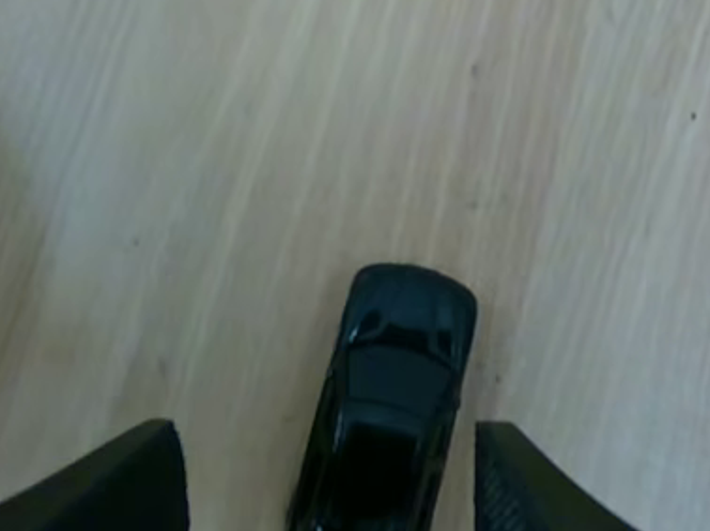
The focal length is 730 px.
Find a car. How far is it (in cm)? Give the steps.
Location: (378, 434)
Edges: (314, 421), (445, 454)
Apparent size = sqrt((445 - 314)^2 + (454 - 421)^2) = 135 px
Physical size: about 2.6 cm
Distance = focal length * physical size / apparent size = 730 * 2.6 / 135 = 14.1 cm
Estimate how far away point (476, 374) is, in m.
0.163
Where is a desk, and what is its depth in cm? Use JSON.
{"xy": [648, 75], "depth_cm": 17.3}
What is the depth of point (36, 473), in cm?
15.6
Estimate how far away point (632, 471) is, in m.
0.161
